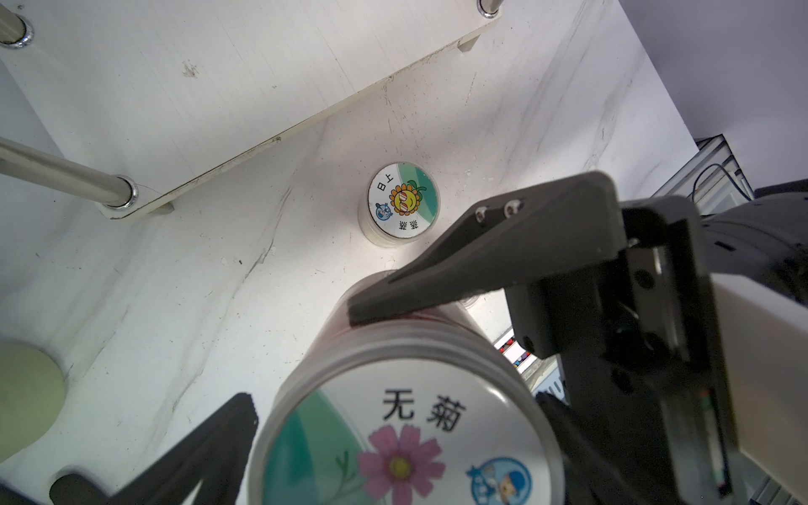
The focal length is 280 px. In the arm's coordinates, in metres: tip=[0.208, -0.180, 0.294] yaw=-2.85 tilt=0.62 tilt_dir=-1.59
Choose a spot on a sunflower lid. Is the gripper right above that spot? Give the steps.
Sunflower lid: pixel (402, 192)
Spot straight below the gripper: (397, 409)
Offset right in the image ≈ 0.048 m
Offset up in the image ≈ 0.131 m
Image right, in the arm's axes = (cos(yaw), sin(yaw)) = (cos(-2.85), sin(-2.85)) = (-0.958, -0.287)
Image up, in the arm's axes = (-sin(yaw), cos(yaw)) = (0.287, -0.958)
Move = offset right × image right + offset up × image up = 0.048 × (-0.958, -0.287) + 0.131 × (0.287, -0.958) = (-0.008, -0.139) m
Target = tip + move = (0.208, -0.180) + (-0.008, -0.139) = (0.200, -0.319) m
Length of the move = √((-0.008)² + (-0.139)²) = 0.139 m
Lined up (within 0.02 m)? 0.139 ≥ 0.02, so no
